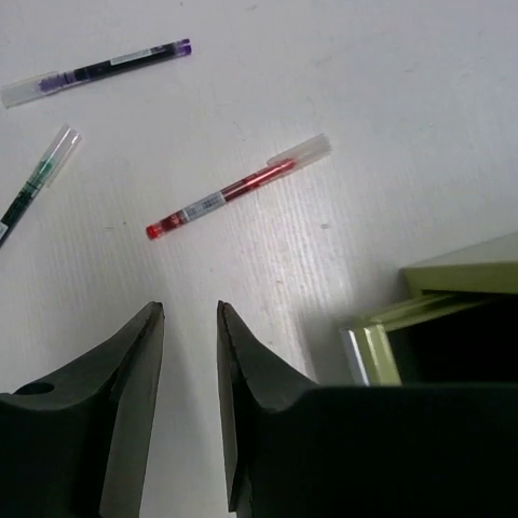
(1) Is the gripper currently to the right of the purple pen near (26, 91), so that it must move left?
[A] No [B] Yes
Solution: [B]
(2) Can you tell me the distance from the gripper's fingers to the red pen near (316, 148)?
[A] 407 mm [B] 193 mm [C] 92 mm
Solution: [B]
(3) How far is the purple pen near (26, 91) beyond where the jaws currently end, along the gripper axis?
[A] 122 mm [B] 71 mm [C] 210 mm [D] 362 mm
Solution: [C]
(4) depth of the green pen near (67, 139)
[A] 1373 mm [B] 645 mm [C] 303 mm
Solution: [C]
